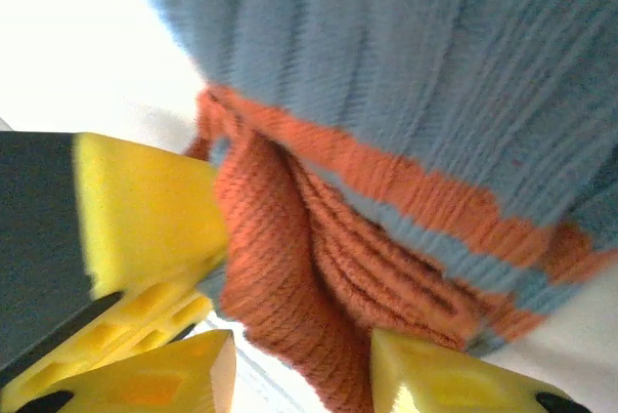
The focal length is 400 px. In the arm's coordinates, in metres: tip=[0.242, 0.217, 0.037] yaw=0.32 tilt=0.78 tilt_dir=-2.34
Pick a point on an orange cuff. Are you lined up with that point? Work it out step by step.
Orange cuff: pixel (280, 266)
Spot straight below the gripper: (303, 348)
Gap right in the picture ≈ -0.010 m
Gap up in the picture ≈ 0.019 m
Picture right, in the arm's axes = (cos(yaw), sin(yaw)) = (cos(0.32), sin(0.32)) = (0.949, 0.315)
Picture up, in the arm's axes = (-sin(yaw), cos(yaw)) = (-0.315, 0.949)
Move = gap right × picture right + gap up × picture up = -0.010 × (0.949, 0.315) + 0.019 × (-0.315, 0.949) = (-0.015, 0.015) m
Target = tip + move = (0.242, 0.217) + (-0.015, 0.015) = (0.227, 0.232) m
Length of the move = √((-0.015)² + 0.015²) = 0.021 m
Lined up (within 0.02 m)? 0.021 ≥ 0.02, so no
